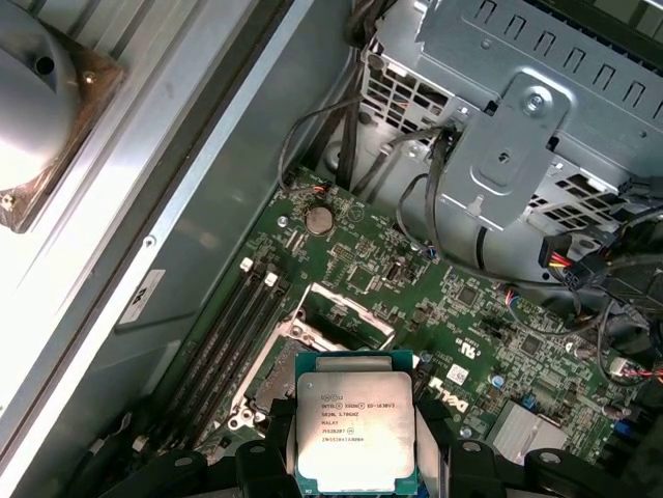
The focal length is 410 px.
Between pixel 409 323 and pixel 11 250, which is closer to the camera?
pixel 409 323

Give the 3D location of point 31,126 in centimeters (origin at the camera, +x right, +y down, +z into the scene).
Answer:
(-22.1, -9.4, 29.9)

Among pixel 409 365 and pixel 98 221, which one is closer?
pixel 409 365

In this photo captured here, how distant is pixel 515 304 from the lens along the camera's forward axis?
0.302 m

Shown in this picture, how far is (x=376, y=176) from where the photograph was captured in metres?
0.323

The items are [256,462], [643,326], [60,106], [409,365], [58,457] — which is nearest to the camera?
[256,462]

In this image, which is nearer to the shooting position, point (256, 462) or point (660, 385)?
point (256, 462)

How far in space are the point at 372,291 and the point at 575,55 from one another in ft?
0.628

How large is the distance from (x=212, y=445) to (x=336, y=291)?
0.145 metres

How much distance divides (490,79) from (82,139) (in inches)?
12.31

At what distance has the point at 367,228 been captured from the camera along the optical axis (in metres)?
0.307

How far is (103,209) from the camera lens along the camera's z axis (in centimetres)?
33.1

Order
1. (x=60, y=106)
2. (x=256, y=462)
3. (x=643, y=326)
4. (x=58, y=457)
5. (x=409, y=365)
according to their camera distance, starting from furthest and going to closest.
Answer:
(x=60, y=106) → (x=643, y=326) → (x=58, y=457) → (x=409, y=365) → (x=256, y=462)

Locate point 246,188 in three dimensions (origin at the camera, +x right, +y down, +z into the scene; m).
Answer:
(-0.052, -0.040, 0.249)

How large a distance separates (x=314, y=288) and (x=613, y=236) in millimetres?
190

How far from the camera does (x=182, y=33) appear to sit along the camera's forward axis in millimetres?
338

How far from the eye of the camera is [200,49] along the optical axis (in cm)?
33.6

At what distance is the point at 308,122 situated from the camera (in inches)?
11.48

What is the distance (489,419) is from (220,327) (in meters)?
0.209

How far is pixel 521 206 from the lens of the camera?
0.224 metres

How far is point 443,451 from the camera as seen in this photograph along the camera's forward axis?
4.31 inches

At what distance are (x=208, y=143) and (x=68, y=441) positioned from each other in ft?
0.611

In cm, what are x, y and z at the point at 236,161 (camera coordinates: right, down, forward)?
(-4.9, -4.8, 21.0)
